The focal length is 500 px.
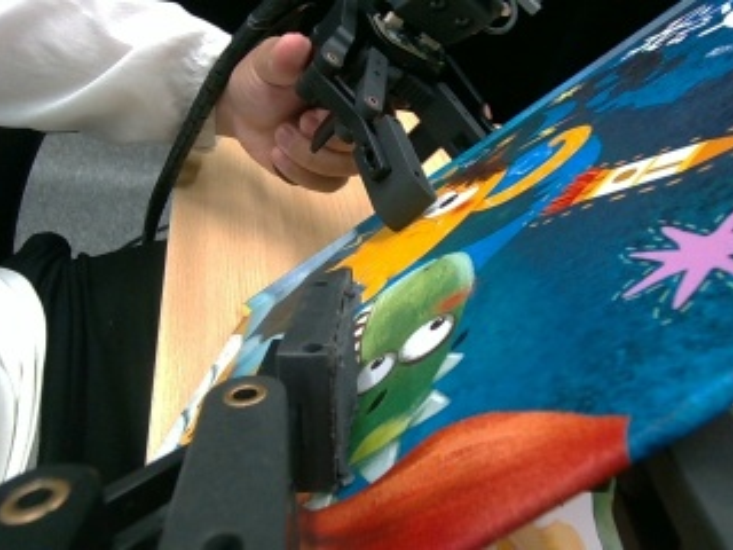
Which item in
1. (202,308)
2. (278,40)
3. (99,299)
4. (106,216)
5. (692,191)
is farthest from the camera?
(106,216)

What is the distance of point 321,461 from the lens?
7.7 cm

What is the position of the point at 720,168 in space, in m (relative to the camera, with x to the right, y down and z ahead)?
(0.056, -0.017, 0.075)

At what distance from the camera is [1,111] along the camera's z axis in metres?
0.309

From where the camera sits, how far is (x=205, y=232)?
0.325 meters

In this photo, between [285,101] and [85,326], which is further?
[85,326]

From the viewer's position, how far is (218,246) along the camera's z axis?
0.317 m

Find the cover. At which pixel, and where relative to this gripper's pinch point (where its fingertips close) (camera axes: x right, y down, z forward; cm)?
(649,230), offset (3.0, -1.3, -3.6)

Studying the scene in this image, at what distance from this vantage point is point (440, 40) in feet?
0.829

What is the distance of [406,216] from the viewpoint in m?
0.188

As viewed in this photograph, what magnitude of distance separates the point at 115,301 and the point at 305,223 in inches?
5.42

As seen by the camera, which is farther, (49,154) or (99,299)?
(49,154)

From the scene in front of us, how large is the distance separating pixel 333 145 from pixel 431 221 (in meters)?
0.098

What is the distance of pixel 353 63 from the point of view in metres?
0.221

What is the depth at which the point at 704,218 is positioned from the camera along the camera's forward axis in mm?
69

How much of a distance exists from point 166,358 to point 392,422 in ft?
0.633

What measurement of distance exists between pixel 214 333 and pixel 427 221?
0.141 meters

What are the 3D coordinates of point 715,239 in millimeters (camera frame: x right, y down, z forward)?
(47, -5, 64)
